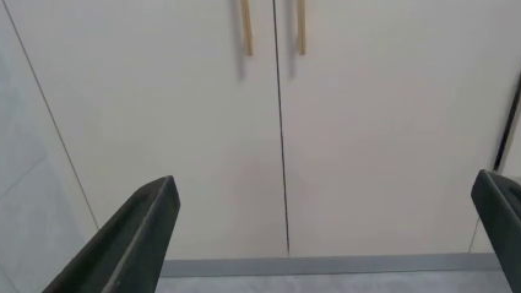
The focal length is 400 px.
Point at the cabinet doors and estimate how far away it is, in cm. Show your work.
Location: (273, 102)
Edge pixels: (55, 123), (278, 109)
Size in pixels = √((278 - 55)² + (123 - 109)²) = 223 px
True size ≈ 39.9 cm
Distance = focal length × true size / size in pixels = 400 × 39.9 / 223 = 71.6 cm
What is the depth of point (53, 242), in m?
0.762
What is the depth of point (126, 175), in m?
0.782
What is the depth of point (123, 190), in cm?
80.2
